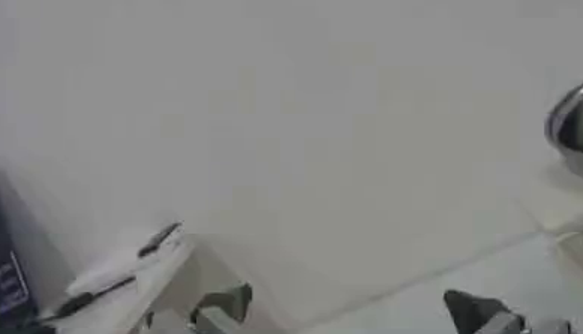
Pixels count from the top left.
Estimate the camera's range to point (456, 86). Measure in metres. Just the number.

0.619

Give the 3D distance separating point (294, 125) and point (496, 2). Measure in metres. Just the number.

0.298

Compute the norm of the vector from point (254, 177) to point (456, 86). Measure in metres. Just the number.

0.303

